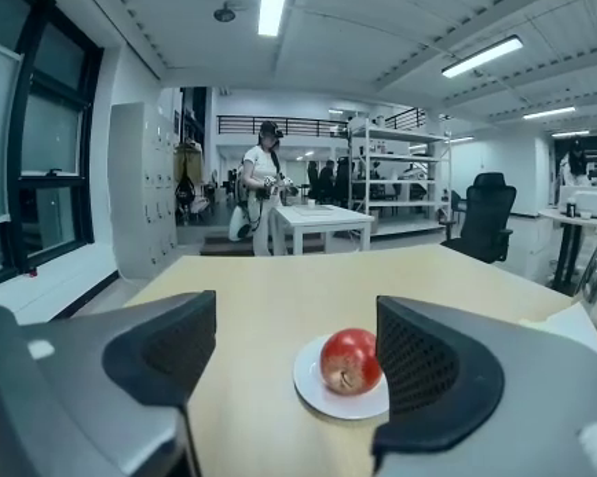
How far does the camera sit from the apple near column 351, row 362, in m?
0.216m
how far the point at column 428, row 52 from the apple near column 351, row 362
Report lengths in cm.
331.0cm
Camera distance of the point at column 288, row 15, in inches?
51.9in
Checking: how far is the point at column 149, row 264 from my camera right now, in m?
1.875m
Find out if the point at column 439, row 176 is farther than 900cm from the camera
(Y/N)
N
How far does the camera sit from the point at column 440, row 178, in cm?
345.5cm
